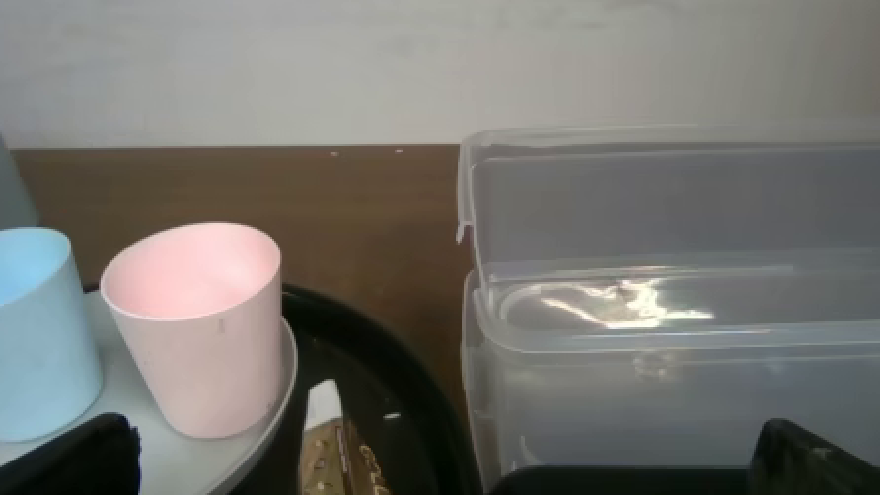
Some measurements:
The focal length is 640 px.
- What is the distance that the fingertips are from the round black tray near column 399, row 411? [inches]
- Approx. 9.3 in
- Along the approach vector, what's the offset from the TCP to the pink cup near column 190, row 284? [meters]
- Approx. 0.202 m
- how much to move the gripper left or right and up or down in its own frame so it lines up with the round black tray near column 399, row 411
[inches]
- Left: 0.9 in, down: 6.0 in
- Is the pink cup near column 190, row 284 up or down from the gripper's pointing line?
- Down
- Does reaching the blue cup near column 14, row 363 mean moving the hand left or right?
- Left
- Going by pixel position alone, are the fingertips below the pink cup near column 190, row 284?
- Yes
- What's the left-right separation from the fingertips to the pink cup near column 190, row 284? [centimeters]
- Left: 12.6 cm
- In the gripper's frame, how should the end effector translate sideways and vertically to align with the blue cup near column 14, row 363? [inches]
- Left: 7.5 in, down: 4.2 in
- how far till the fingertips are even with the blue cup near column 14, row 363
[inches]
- Approx. 6.2 in
